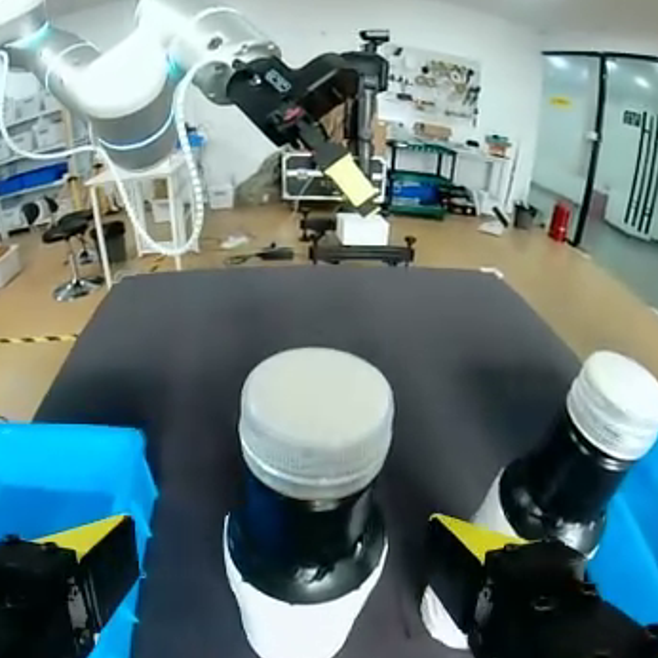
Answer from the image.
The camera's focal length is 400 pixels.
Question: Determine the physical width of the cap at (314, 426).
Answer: 3.6 centimeters

